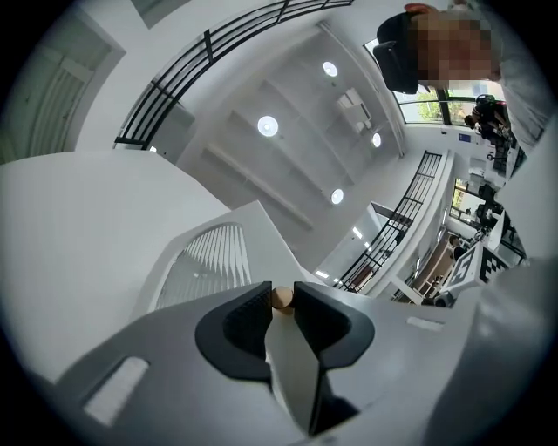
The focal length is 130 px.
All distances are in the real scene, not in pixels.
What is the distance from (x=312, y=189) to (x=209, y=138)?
3.864 metres

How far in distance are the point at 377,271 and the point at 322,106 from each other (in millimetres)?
5553

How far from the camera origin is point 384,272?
3.010m

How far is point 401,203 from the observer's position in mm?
3565

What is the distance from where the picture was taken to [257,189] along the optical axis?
4.312 meters

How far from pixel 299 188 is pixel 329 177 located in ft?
4.220

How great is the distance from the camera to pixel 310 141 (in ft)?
13.159

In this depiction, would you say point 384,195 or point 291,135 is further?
point 384,195

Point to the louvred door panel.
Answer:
[205, 260]

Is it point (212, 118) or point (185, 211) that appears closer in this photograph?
point (185, 211)

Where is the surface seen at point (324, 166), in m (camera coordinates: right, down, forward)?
(1.643, -1.988, 4.541)

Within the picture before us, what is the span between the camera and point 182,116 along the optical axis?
7.571 ft

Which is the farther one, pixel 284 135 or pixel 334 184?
pixel 334 184

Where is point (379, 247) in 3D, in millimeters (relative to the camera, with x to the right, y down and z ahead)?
(3333, 928, 3761)

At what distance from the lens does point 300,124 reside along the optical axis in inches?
144.38

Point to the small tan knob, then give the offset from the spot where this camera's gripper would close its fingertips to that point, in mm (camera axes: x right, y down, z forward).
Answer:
(282,300), offset (-7, 15, -8)

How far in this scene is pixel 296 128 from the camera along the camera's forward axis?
370.8 cm

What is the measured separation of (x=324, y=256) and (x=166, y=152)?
648.9cm

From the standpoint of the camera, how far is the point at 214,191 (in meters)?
3.900
